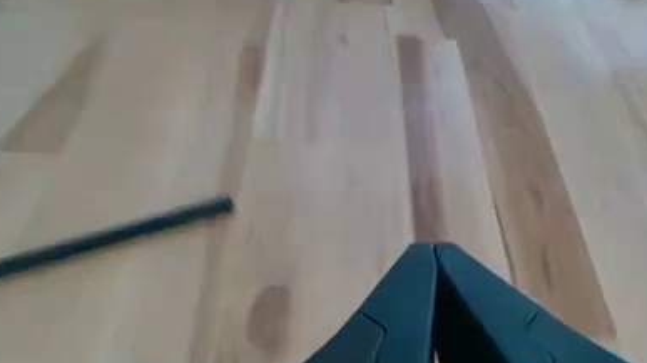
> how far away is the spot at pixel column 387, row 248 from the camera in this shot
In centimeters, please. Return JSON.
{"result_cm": 25.8}
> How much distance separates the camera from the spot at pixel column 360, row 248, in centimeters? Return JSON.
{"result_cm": 25.8}
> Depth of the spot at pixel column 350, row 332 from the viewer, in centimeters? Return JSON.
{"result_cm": 6.9}
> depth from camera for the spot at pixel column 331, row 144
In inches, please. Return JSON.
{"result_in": 12.0}
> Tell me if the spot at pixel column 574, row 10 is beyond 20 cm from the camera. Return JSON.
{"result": true}
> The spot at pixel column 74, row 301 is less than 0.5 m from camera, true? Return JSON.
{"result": true}
